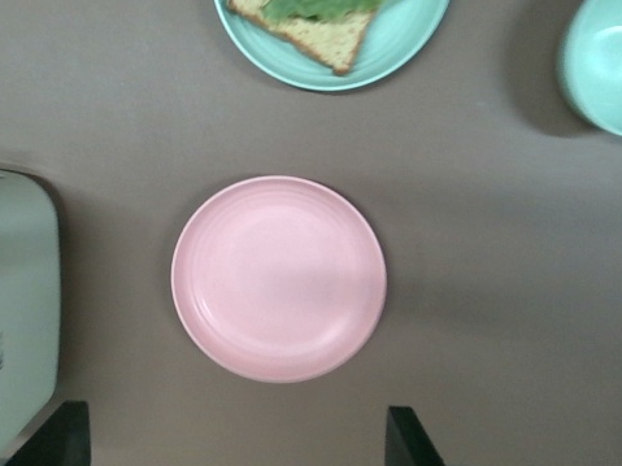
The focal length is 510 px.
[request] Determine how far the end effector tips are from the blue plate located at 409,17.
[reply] Approx. 384 millimeters.
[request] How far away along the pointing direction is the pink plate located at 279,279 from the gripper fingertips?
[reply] Approx. 324 millimeters.
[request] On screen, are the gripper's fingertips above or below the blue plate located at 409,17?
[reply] Below.
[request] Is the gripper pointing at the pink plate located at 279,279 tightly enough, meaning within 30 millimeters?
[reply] Yes.
